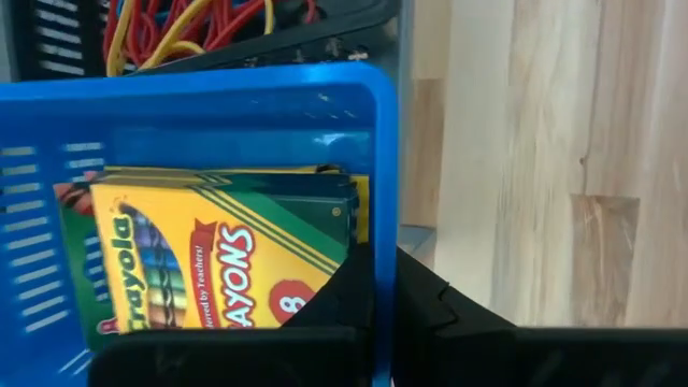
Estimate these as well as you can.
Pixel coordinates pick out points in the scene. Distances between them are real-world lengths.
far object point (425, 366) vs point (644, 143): Point (644, 143).
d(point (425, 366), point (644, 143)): 10 inches.
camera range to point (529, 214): 10 inches.
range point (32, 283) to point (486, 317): 7 inches.
